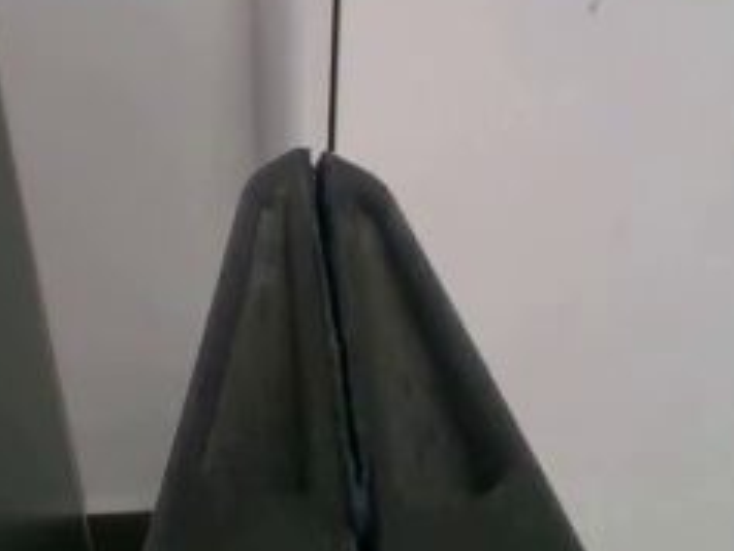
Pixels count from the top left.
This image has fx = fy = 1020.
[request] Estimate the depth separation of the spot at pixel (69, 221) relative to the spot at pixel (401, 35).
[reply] 21.6cm
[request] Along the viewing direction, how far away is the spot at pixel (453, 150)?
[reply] 21.2cm
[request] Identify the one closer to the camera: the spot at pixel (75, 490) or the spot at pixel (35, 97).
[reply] The spot at pixel (35, 97)
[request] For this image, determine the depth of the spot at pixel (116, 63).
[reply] 35.8cm
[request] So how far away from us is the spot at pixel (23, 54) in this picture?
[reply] 35.0cm
